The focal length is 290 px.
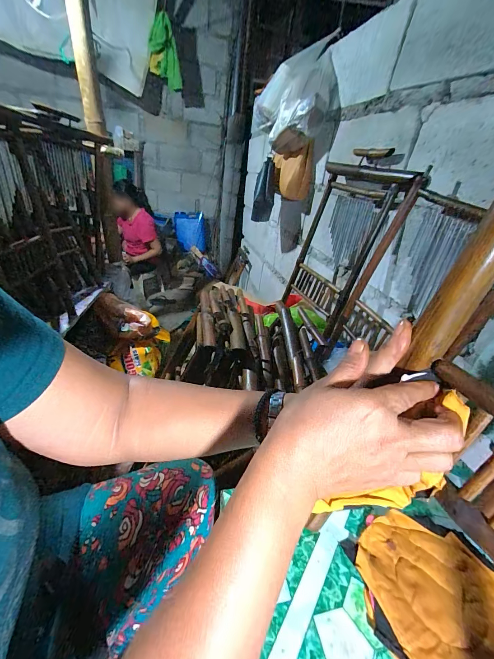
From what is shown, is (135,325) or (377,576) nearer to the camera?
(377,576)

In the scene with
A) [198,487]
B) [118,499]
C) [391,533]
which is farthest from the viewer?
[198,487]

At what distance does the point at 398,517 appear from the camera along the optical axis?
38.6 cm

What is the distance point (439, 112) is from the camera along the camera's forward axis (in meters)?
0.60

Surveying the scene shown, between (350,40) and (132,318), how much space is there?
1263 millimetres

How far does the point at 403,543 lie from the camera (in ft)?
1.17

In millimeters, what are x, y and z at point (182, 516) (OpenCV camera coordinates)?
(-99, 285, 443)

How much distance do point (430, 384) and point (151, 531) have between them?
0.42m

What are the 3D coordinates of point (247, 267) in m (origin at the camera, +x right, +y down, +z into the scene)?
(0.005, -0.436, 2.034)

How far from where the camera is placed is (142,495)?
439 millimetres

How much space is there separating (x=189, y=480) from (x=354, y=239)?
771 millimetres

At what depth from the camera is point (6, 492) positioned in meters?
0.21

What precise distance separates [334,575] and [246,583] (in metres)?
0.23

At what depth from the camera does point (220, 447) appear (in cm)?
30.5

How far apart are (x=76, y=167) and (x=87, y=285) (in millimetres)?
480

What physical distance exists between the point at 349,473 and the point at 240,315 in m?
0.57

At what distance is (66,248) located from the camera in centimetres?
108.2

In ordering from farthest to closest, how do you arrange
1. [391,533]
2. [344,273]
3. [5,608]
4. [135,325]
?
[135,325]
[344,273]
[391,533]
[5,608]

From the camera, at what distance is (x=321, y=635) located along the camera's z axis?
287 mm

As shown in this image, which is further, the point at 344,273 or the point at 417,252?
the point at 344,273

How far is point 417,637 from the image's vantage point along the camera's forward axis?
0.29 meters

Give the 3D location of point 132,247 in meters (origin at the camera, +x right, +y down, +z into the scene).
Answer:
(-0.927, -0.670, 2.354)

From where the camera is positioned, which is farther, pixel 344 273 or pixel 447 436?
pixel 344 273
